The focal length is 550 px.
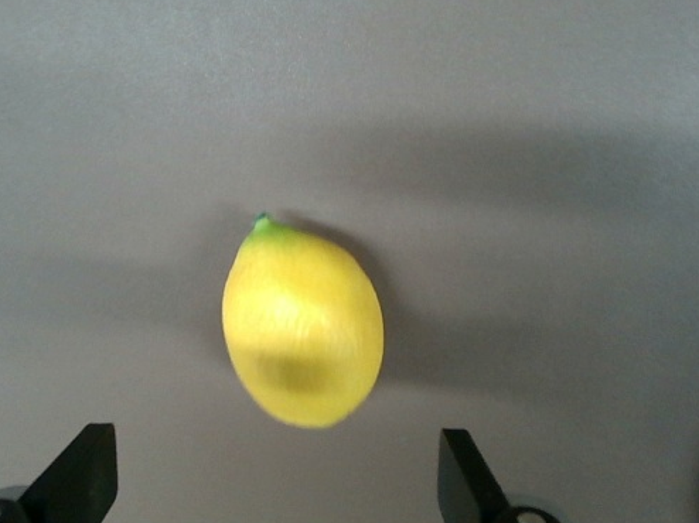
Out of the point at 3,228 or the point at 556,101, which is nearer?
the point at 556,101

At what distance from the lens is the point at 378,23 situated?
22.6cm

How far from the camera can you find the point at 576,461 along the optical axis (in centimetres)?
27.8

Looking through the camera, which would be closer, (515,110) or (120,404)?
(515,110)

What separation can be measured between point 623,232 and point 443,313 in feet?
0.280

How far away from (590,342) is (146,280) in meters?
0.211

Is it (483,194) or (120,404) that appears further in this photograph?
(120,404)

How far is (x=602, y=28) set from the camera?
224mm

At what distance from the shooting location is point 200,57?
9.09 inches

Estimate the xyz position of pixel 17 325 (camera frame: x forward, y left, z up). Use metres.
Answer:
(0.269, 0.169, -0.033)

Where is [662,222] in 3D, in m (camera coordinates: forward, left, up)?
(0.245, -0.135, 0.017)

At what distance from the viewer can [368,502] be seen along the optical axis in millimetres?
289

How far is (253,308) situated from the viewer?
0.206 m

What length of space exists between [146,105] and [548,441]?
248 millimetres

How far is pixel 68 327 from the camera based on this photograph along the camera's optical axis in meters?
0.268

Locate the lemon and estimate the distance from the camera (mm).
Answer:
(303, 327), 202 mm

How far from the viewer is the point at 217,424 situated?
0.280m

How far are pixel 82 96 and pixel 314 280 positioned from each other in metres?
0.139
